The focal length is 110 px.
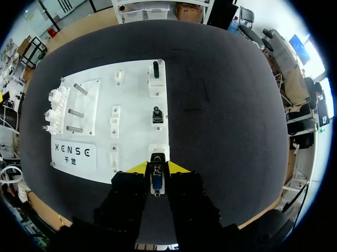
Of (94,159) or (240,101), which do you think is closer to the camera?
(94,159)

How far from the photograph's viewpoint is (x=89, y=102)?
0.190 metres

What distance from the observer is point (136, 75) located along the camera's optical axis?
207 millimetres

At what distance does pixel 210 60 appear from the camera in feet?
0.755

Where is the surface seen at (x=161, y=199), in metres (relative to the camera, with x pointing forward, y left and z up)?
(0.174, 0.001, -0.145)

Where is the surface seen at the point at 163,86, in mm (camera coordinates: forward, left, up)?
(183, -1, 63)

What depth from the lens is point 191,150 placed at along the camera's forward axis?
0.193 meters

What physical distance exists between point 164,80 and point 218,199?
0.265 m

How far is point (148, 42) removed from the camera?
0.236m

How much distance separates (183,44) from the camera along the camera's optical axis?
23.8 cm

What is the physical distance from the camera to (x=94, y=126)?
7.38 inches

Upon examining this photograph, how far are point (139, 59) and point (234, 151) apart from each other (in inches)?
11.45

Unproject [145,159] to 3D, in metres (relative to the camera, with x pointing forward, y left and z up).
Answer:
(0.182, 0.029, -0.063)

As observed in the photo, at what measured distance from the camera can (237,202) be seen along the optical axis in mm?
172

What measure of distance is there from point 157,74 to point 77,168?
244 mm

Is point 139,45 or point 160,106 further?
point 139,45

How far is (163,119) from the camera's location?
176mm

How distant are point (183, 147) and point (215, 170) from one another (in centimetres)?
8.4

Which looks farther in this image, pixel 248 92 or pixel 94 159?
pixel 248 92

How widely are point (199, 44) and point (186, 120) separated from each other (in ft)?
0.751

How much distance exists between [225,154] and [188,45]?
278 millimetres
